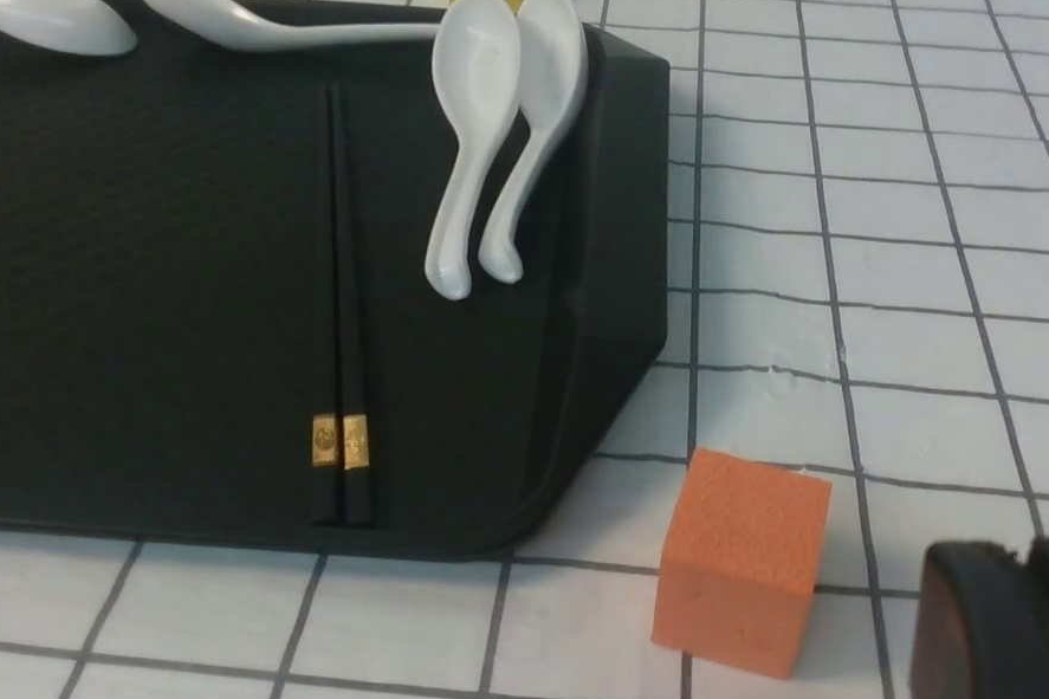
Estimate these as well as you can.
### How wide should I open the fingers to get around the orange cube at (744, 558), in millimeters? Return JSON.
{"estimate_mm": 33}

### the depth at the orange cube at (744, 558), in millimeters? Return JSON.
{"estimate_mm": 237}

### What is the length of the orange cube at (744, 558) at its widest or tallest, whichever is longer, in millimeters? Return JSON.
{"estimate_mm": 48}

